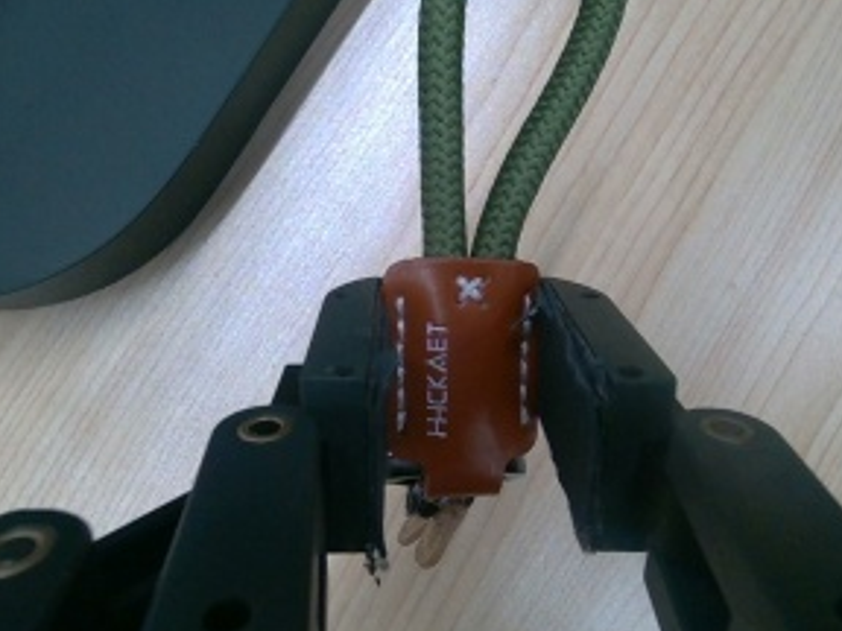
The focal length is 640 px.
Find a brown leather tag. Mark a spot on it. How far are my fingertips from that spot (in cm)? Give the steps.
Where the fingertips would meet: pixel (449, 314), depth ≈ 10.8 cm
Brown leather tag: pixel (460, 422), depth ≈ 9.6 cm
Ahead = object depth − fingertip depth = 9.6 − 10.8 = -1.2 cm
Right of the fingertips ≈ 0.1 cm
Down from the fingertips ≈ 1.7 cm
Total distance = √(ahead² + right² + down²) = √((-1.2)² + 0.1² + 1.7²) = 2.1 cm
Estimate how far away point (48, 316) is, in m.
0.191
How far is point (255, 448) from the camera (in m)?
0.073
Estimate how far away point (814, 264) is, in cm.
19.6
